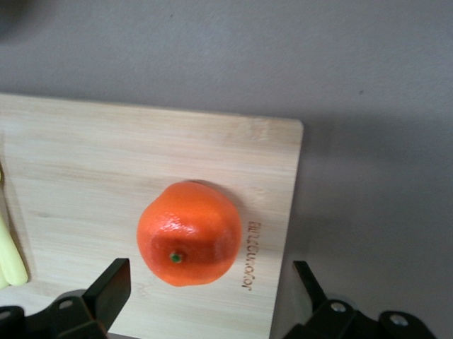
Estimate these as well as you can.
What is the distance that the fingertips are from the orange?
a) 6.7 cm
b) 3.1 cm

b

